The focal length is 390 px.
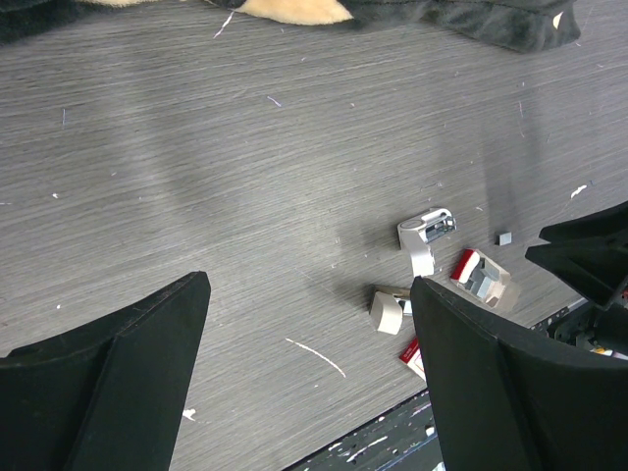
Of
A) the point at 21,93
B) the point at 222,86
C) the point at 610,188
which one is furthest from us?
the point at 610,188

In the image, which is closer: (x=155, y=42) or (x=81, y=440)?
(x=81, y=440)

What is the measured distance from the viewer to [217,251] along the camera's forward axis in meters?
0.29

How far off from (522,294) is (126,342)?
48.1 centimetres

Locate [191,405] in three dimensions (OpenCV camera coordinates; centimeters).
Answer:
(-9.7, 13.4, 30.4)

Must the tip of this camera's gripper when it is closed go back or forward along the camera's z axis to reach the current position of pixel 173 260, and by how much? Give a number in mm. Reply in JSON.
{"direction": "forward", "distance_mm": 128}

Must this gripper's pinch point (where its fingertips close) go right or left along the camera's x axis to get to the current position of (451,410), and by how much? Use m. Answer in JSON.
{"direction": "right", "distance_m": 0.040}

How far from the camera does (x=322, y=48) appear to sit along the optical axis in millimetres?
297

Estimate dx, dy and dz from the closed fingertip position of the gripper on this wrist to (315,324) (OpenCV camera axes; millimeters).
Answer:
(3, 60, 191)

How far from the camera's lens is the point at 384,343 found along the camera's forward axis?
0.38m

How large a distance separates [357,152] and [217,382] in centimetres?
22.2

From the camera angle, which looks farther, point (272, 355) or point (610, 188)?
point (610, 188)

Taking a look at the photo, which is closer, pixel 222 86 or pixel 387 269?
pixel 222 86

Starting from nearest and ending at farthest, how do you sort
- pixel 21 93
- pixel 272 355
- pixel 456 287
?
pixel 21 93 < pixel 272 355 < pixel 456 287

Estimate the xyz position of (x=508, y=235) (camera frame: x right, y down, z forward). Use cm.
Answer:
(21.8, -0.2, 42.8)

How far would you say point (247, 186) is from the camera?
29.2cm

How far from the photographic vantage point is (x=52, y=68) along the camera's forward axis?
0.23m

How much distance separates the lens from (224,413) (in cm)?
31.8

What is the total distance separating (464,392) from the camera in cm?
9.6

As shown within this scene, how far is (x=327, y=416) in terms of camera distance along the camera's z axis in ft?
1.20

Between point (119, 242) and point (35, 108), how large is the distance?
0.307ft

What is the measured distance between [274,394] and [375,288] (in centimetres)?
13.1

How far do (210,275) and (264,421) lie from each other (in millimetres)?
144

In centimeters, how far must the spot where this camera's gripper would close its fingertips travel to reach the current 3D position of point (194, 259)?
16.0

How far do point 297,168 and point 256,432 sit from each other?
0.23 metres

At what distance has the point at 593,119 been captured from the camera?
0.46m

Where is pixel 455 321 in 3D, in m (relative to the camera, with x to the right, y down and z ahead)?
(0.038, 0.022, 0.102)
